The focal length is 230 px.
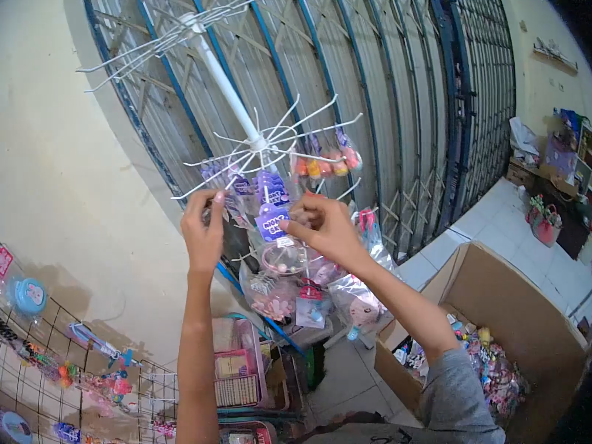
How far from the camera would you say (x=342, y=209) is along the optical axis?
0.856 ft

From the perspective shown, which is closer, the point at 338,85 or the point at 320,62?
the point at 320,62

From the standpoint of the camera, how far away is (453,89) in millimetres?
848

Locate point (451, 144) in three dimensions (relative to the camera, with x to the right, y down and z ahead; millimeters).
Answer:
(981, -464, 1112)

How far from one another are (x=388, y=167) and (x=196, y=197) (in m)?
1.01

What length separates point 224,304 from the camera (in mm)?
862

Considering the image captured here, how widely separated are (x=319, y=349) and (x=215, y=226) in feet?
4.50

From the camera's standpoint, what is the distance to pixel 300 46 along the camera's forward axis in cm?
60.5

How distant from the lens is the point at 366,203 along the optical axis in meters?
1.13

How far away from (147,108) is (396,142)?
39.55 inches

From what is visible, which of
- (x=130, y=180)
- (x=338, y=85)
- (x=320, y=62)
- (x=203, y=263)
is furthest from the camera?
(x=338, y=85)

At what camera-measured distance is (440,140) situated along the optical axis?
103.7cm

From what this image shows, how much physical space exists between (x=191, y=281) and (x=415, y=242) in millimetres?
1578

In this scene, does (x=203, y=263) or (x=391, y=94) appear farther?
(x=391, y=94)

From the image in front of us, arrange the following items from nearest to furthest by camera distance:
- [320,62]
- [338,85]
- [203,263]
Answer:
[203,263]
[320,62]
[338,85]

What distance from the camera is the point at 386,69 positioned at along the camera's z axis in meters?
0.72

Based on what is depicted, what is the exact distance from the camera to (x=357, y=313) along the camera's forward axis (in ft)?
1.40

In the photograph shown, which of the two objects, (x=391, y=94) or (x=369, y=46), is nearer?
(x=369, y=46)

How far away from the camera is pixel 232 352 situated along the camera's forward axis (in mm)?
709

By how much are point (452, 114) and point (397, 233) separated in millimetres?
803

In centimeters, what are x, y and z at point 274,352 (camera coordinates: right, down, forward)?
(-8.9, 61.7, 94.5)

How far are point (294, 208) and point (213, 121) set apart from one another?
58.5 cm

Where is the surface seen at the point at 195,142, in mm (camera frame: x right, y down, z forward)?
(-336, -272, 685)
